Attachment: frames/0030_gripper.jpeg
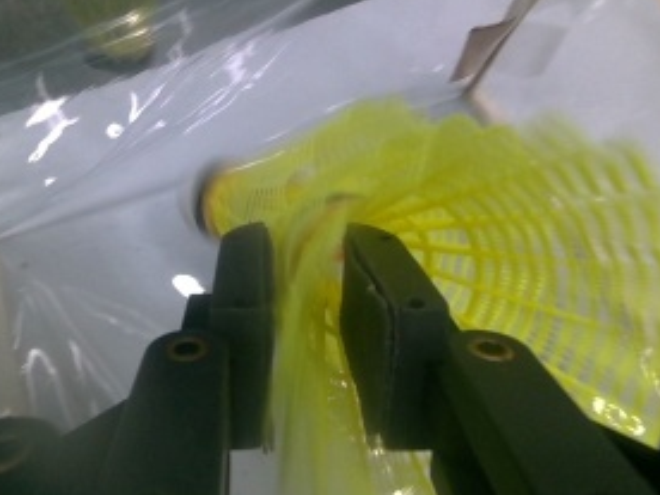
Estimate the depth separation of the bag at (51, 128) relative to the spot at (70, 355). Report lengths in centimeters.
Approx. 3.9 centimetres.

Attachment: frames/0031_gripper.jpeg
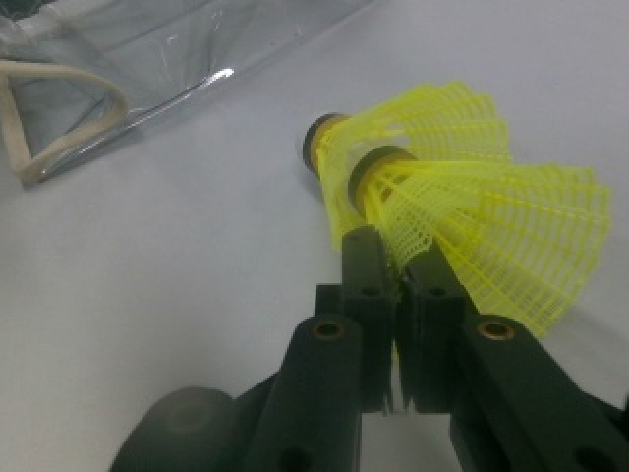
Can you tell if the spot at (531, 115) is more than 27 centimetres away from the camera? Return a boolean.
False

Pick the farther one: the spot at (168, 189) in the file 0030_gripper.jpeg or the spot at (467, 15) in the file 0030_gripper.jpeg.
The spot at (467, 15) in the file 0030_gripper.jpeg.

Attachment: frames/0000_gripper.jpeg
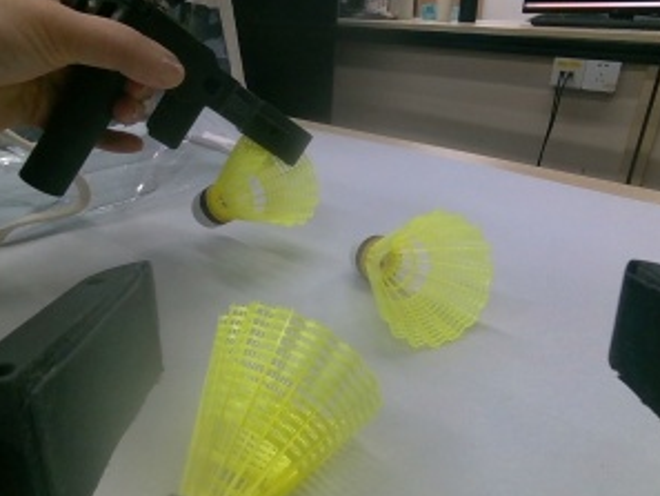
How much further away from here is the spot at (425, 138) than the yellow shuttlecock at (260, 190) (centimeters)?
Approx. 137.5 centimetres.

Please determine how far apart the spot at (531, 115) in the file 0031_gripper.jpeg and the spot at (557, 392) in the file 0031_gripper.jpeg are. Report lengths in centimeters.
Approx. 14.9 centimetres.

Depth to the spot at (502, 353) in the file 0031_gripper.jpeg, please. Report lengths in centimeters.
Approx. 6.2 centimetres.

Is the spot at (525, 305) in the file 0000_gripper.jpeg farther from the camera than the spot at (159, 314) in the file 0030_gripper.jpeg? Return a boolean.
True

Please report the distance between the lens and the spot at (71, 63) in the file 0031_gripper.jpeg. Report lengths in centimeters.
Approx. 30.8 centimetres.

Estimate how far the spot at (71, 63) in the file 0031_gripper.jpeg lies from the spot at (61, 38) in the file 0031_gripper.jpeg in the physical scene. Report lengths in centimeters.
Approx. 5.8 centimetres.

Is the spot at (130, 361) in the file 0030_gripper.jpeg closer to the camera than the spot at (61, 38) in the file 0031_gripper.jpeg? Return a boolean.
True

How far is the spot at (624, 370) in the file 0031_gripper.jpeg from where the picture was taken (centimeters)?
Approx. 11.0 centimetres.

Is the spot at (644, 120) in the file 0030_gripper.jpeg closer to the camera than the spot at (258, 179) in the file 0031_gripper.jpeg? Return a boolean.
False

